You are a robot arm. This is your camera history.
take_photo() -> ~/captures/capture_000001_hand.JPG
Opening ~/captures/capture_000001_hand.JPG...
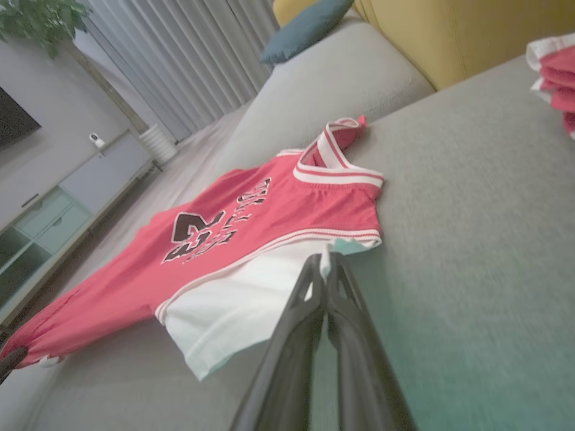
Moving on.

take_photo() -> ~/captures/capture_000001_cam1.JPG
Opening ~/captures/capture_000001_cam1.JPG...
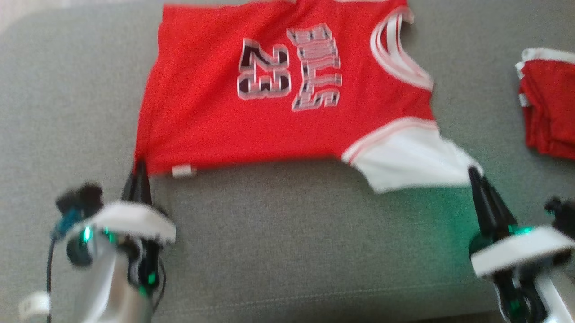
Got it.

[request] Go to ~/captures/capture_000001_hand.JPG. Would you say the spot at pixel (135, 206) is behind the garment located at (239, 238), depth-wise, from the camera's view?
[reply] yep
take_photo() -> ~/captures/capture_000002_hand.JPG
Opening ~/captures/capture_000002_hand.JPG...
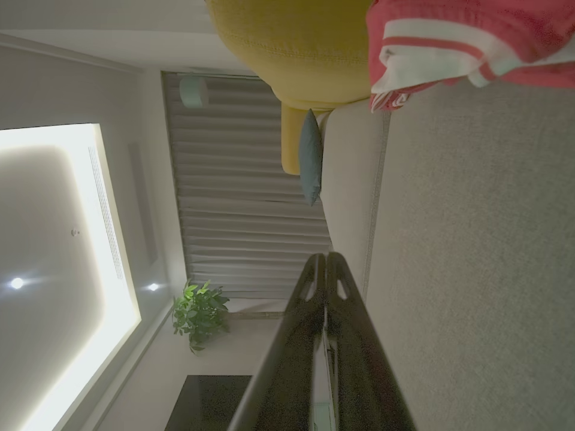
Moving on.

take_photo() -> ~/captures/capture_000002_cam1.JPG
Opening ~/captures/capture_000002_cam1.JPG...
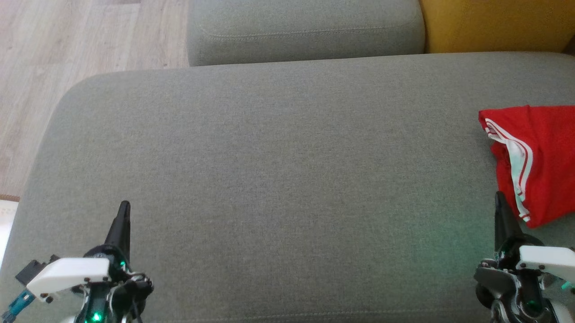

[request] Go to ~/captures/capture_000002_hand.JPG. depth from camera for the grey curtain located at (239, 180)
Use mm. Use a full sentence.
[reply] From the lens, the grey curtain located at (239, 180) is about 4041 mm away.
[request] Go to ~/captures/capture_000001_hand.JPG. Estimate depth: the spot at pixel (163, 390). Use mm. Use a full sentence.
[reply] The spot at pixel (163, 390) appears at a camera distance of 227 mm.
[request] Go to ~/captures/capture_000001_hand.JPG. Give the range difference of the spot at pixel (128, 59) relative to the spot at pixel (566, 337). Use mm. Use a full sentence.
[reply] The depth of the spot at pixel (128, 59) exceeds that of the spot at pixel (566, 337) by 3713 mm.
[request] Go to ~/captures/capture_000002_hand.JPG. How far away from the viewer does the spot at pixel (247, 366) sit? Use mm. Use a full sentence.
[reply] The z-distance from the camera to the spot at pixel (247, 366) is 3222 mm.
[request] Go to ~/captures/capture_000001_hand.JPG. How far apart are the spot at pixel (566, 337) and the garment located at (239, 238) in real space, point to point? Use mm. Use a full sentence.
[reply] The garment located at (239, 238) lies at a distance from the spot at pixel (566, 337) of about 222 mm.
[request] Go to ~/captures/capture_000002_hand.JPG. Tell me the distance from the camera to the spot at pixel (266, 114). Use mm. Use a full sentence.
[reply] The z-distance from the camera to the spot at pixel (266, 114) is 3773 mm.
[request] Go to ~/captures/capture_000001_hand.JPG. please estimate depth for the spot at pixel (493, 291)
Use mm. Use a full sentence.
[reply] The spot at pixel (493, 291) appears at a camera distance of 139 mm.
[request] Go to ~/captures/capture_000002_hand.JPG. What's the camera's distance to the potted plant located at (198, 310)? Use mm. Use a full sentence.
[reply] The distance between the lens and the potted plant located at (198, 310) is 3583 mm.
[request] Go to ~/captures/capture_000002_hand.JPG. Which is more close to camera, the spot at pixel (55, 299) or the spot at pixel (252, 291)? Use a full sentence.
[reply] Between the spot at pixel (55, 299) and the spot at pixel (252, 291), the lens is nearest to the spot at pixel (55, 299).
